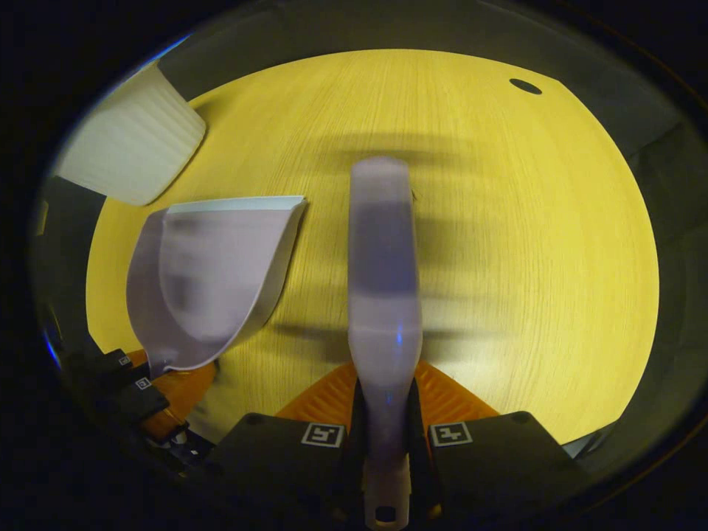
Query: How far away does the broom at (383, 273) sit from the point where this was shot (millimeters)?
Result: Somewhere near 103 millimeters.
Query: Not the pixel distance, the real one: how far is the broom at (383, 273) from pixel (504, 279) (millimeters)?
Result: 105 millimeters or so.
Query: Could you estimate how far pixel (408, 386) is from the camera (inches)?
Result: 3.9 inches from the camera.
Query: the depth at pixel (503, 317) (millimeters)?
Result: Maybe 142 millimeters.
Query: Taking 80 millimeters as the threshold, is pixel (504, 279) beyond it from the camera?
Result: Yep
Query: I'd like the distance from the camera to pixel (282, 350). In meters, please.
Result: Maybe 0.166 meters.
